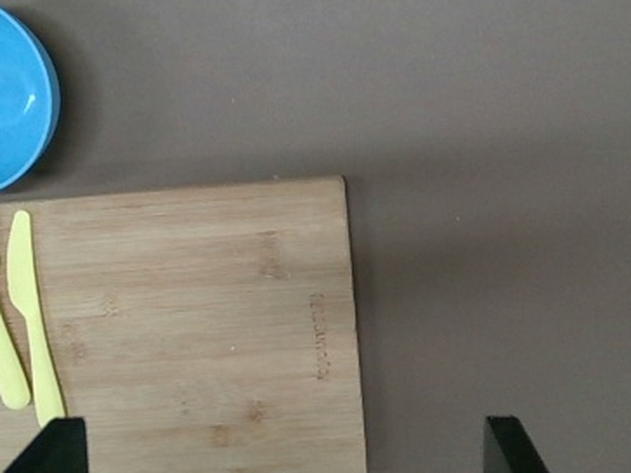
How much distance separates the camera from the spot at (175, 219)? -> 19.1 inches
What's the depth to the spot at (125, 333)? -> 20.1 inches
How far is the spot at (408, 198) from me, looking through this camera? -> 19.2 inches
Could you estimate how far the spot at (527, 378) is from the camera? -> 20.4 inches
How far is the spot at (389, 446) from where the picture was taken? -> 21.2 inches
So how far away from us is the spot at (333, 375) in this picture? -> 20.2 inches
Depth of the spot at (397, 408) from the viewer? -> 20.9 inches
